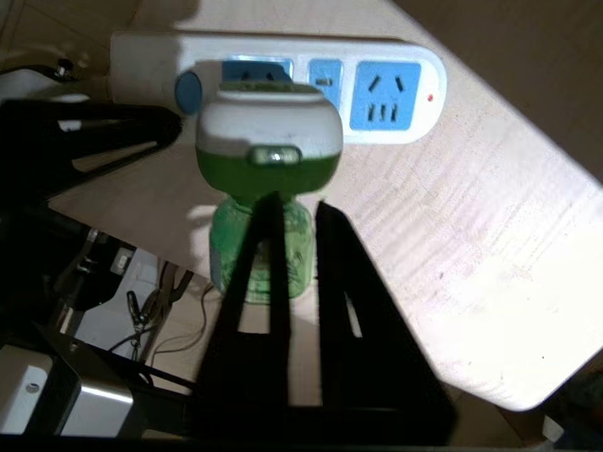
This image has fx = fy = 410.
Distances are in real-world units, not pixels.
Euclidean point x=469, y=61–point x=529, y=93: 2 in.
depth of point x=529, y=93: 11 in.
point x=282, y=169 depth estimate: 5 in.
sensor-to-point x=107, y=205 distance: 10 in.
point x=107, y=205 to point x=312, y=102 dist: 7 in.
